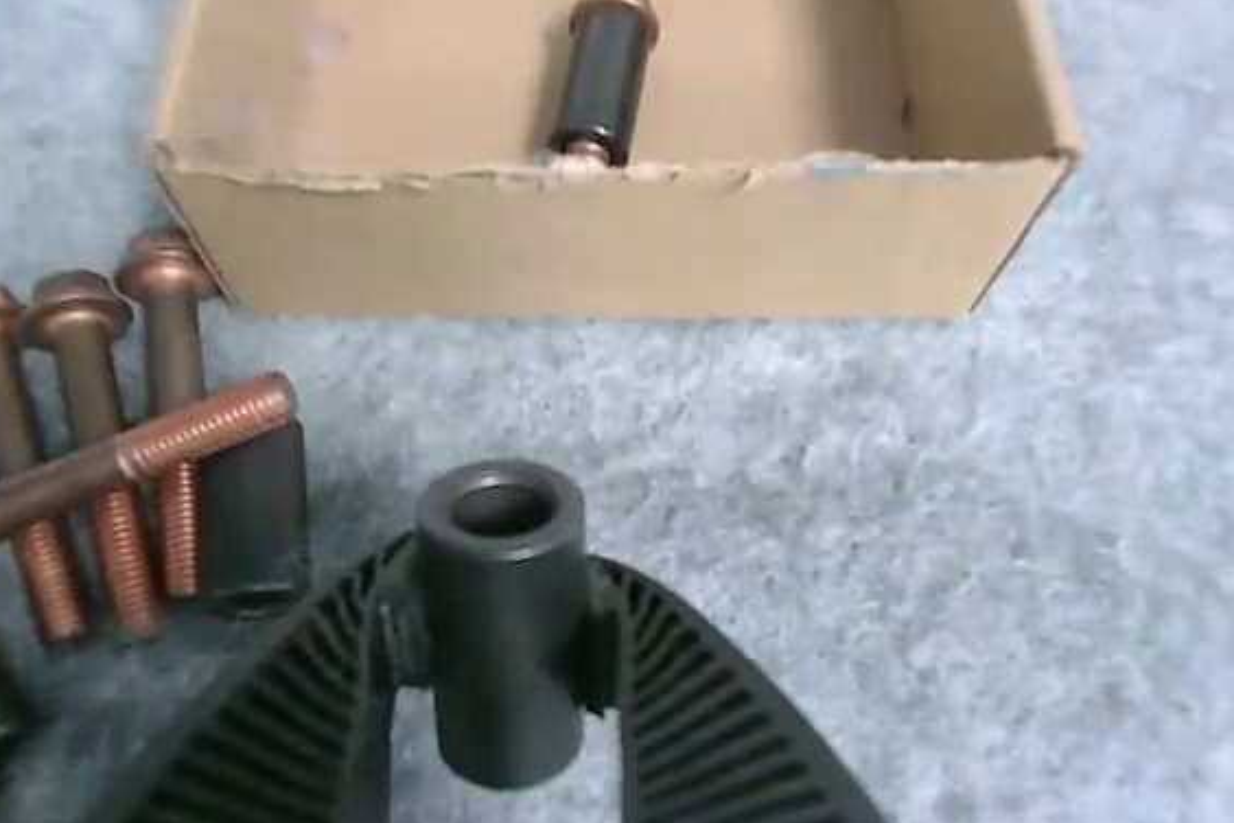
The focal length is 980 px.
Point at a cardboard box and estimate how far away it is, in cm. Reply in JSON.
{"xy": [856, 136], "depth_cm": 22.9}
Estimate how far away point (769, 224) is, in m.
0.175
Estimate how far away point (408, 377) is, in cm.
20.0
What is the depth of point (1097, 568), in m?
0.180
